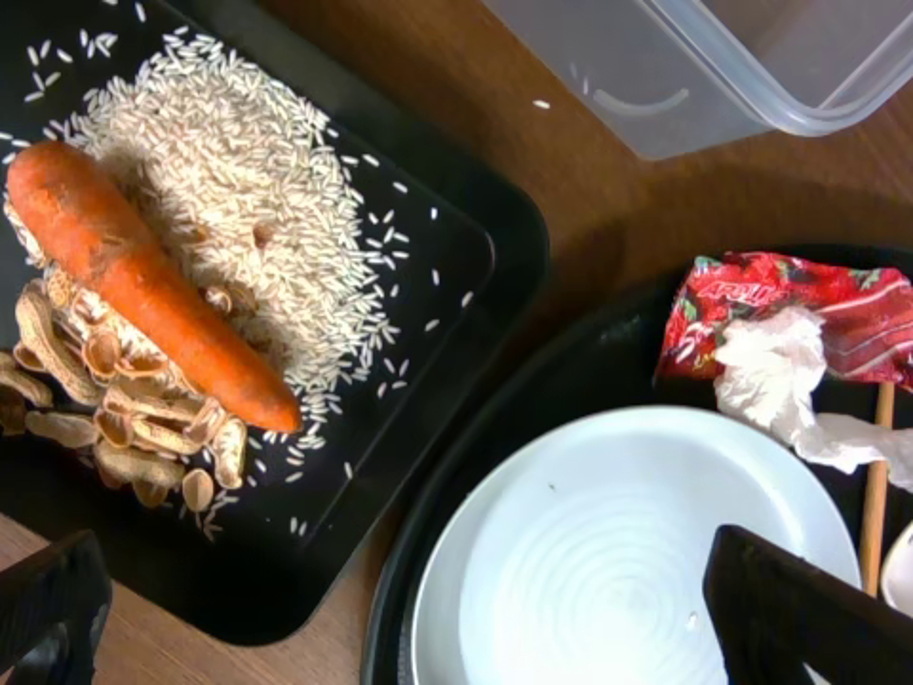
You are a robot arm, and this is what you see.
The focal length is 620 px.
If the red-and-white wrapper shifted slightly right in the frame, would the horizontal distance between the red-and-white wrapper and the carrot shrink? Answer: No
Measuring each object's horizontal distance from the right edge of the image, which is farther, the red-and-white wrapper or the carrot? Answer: The carrot
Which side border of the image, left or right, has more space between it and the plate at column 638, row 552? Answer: Left
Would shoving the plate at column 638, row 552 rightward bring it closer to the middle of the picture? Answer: No
